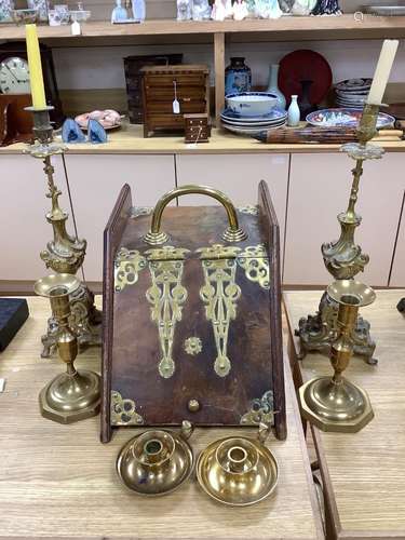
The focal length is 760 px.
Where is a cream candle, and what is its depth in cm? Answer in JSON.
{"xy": [35, 68], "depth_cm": 145.3}
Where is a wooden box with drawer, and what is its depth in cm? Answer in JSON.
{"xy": [171, 91], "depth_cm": 282.5}
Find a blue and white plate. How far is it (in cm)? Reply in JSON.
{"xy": [345, 118], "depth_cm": 291.2}
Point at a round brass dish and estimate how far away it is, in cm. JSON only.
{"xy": [238, 471], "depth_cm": 133.7}
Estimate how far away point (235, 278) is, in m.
1.489
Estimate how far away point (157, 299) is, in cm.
149.0
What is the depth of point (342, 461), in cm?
138.5
